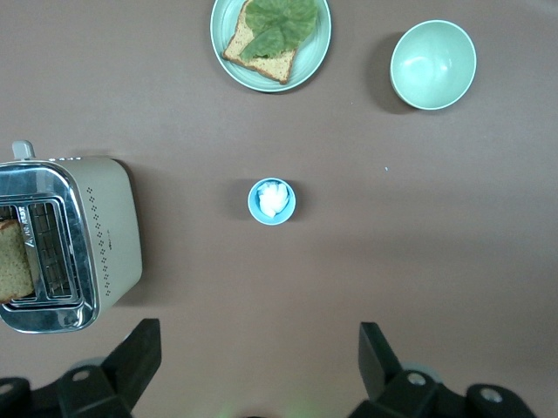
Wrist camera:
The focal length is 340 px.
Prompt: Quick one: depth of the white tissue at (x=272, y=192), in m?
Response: 0.583 m

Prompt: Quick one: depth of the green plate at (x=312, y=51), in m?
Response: 0.570 m

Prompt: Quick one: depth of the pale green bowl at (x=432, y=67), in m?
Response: 0.569 m

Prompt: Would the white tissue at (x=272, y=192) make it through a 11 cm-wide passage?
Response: yep

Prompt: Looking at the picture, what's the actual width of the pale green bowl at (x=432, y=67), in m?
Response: 0.133 m

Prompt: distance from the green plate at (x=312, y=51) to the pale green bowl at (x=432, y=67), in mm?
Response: 206 mm

